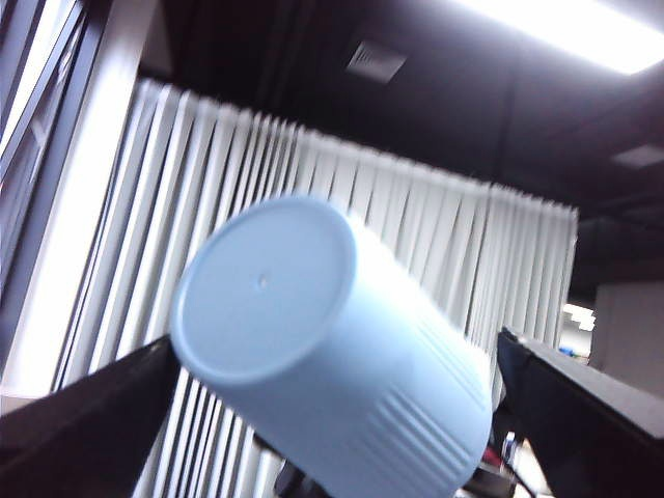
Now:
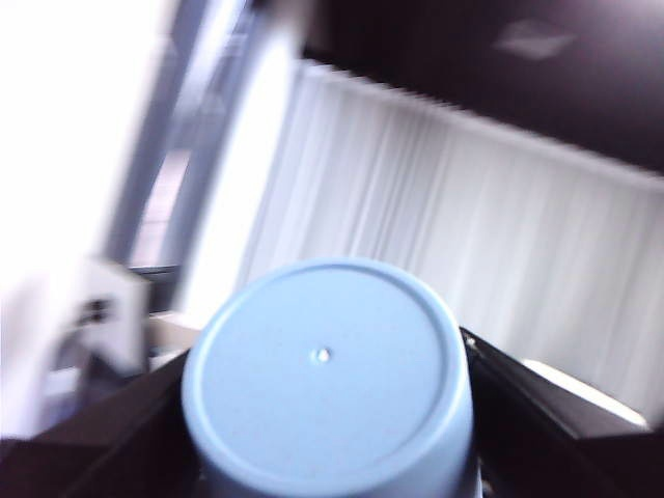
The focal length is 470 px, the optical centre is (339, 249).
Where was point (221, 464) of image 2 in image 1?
moved
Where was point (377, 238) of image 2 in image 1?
hidden
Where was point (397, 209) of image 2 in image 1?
hidden
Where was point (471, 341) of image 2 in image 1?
on the gripper
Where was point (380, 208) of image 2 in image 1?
hidden
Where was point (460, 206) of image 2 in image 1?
hidden
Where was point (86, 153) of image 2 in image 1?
out of view
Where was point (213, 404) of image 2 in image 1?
moved
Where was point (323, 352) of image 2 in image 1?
moved
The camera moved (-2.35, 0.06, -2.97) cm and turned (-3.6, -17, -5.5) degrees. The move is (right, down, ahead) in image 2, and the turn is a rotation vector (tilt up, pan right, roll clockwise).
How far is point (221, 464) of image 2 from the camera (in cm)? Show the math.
In image 1: it moved, so can't triangulate
Depth by eye ≈ 8.2 cm
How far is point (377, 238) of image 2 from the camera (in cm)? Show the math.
In image 1: hidden, so can't triangulate
Depth by eye ≈ 321.2 cm
